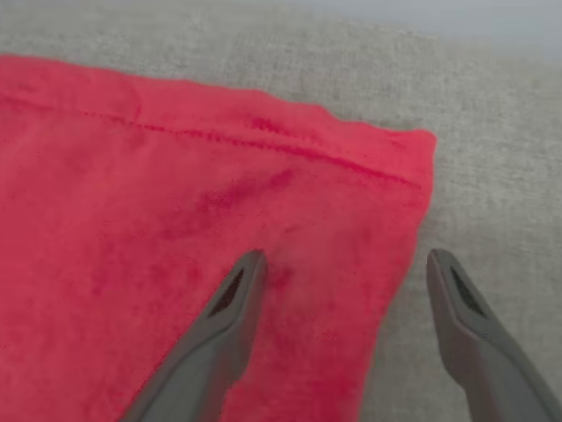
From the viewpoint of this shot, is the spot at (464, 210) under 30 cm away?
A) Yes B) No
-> A
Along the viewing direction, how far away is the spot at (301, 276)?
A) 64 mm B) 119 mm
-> B
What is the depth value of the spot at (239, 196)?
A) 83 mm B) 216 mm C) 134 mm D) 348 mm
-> C
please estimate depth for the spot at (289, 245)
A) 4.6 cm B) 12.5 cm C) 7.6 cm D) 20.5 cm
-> B
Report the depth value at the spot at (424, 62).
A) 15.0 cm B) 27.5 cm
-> A
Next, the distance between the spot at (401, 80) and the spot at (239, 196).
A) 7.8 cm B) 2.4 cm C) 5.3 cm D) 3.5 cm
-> A
